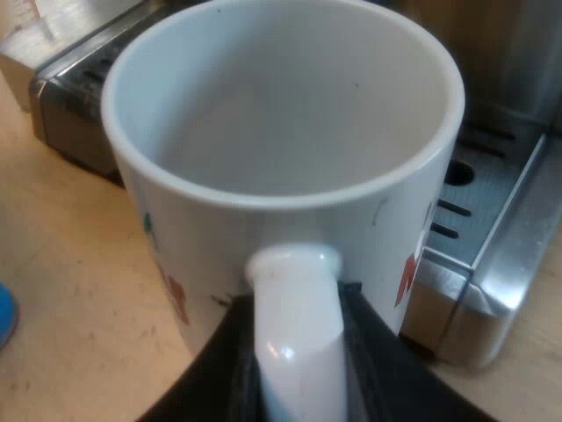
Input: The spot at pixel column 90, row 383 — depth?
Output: approximately 275 mm
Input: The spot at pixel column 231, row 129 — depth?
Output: approximately 169 mm
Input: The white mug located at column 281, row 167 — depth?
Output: approximately 182 mm
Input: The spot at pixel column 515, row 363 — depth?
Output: approximately 273 mm
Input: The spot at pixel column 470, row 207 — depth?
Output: approximately 266 mm
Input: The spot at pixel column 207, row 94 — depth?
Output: approximately 155 mm
